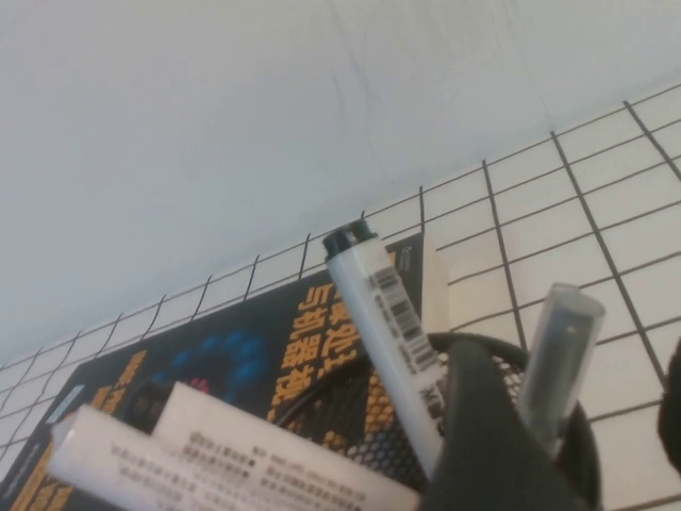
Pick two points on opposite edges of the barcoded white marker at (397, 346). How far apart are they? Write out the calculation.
Real size ≈ 1.5 cm
Opposite edges: (370, 360), (425, 334)
Size in pixels = √((425 − 370)² + (360 − 334)²) = 61 px
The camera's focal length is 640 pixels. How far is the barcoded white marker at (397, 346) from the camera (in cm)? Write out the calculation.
Distance from the camera = focal length × real size / size in pixels = 640 × 1.5 / 61 = 15.7 cm
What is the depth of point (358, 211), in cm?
51.2
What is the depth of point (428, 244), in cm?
36.8
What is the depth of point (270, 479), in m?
0.155
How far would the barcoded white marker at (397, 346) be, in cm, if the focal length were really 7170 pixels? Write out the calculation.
Distance from the camera = focal length × real size / size in pixels = 7170 × 1.5 / 61 = 176.3 cm
